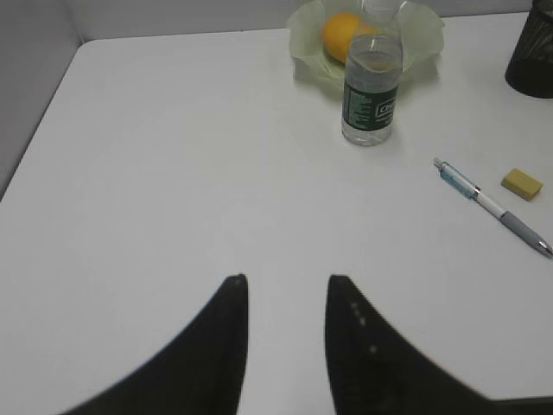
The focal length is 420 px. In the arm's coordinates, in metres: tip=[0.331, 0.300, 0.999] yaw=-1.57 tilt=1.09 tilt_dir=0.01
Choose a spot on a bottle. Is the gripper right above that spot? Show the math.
Bottle: pixel (370, 95)
Spot straight below the gripper: below the image
Offset right in the image ≈ 0.090 m
Offset up in the image ≈ 0.317 m
Image right, in the arm's axes = (cos(yaw), sin(yaw)) = (cos(-1.57), sin(-1.57)) = (0.001, -1.000)
Image up, in the arm's axes = (-sin(yaw), cos(yaw)) = (1.000, 0.001)
Move = offset right · image right + offset up · image up = 0.090 · (0.001, -1.000) + 0.317 · (1.000, 0.001) = (0.317, -0.090) m
Target = tip + move = (0.331, 0.300) + (0.317, -0.090) = (0.648, 0.210) m
Length of the move = √(0.317² + (-0.090)²) = 0.330 m
Lined up (within 0.02 m)? 0.330 ≥ 0.02, so no
